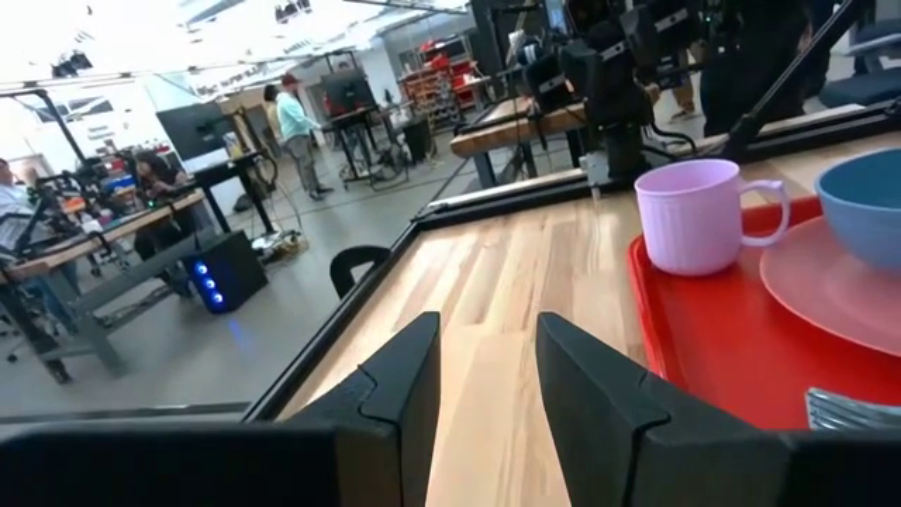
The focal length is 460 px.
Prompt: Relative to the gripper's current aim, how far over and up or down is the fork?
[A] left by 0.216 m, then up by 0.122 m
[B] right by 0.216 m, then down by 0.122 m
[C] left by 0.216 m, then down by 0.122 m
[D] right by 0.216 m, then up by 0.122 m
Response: B

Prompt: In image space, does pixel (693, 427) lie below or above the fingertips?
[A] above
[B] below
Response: B

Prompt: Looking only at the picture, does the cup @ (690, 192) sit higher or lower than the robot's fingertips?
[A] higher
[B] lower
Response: A

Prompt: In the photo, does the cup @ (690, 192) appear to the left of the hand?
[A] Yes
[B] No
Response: B

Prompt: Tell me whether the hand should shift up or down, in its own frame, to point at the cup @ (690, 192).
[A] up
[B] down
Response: B

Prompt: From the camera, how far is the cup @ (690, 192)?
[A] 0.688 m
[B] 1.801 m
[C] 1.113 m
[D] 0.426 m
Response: D

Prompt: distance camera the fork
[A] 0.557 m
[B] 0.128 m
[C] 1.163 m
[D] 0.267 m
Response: D

